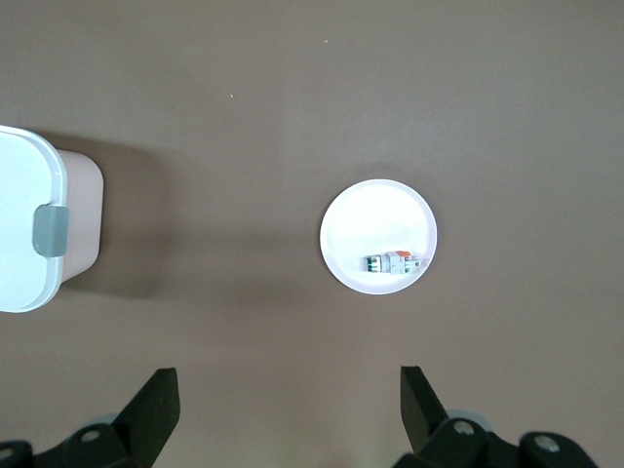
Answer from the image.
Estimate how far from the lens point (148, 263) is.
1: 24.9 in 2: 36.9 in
1
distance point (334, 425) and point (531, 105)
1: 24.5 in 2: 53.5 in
1
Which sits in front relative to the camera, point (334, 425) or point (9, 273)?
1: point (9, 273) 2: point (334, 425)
1
